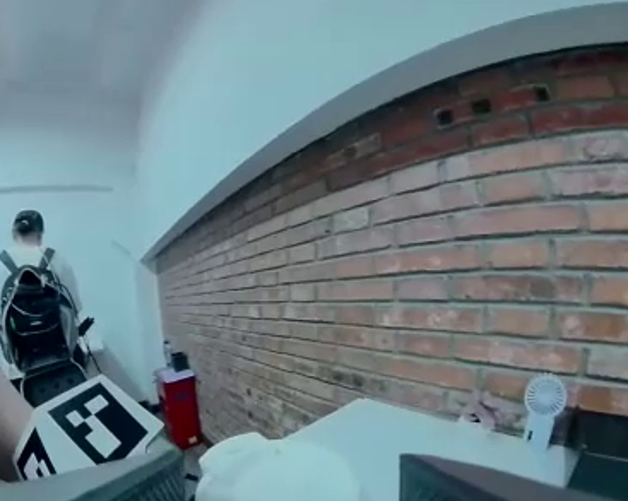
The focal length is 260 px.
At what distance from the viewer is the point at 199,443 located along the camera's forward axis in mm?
1303

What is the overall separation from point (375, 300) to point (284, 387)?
462 millimetres

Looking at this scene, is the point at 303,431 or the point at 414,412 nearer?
the point at 303,431

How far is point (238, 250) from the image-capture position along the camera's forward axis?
1.033 metres

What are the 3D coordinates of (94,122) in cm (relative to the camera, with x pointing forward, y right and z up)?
(193.3, -194.8, 133.3)

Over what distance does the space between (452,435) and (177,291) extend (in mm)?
1736

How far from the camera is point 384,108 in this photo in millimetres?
609

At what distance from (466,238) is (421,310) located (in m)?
0.166

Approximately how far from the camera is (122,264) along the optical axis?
191.2cm

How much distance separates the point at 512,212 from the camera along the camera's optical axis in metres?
0.415

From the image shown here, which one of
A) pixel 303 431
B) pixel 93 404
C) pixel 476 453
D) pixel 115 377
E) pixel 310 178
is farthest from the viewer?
pixel 115 377

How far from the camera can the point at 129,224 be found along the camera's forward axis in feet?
6.648

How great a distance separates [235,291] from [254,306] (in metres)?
0.150

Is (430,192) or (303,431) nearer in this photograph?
(303,431)

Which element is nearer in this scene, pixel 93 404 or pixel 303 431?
pixel 93 404

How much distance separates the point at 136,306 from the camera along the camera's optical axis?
6.182 ft

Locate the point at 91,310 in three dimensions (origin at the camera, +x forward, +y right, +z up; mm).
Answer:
(1644, -1819, -385)

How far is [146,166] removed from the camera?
1769mm

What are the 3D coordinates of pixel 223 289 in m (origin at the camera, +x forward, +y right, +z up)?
(1.120, -0.412, -0.168)

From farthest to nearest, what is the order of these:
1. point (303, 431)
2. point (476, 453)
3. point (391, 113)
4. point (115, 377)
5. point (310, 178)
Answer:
point (115, 377), point (310, 178), point (391, 113), point (303, 431), point (476, 453)

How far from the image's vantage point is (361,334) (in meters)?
0.603

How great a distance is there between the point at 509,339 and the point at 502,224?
0.202 m

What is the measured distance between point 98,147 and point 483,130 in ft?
9.112
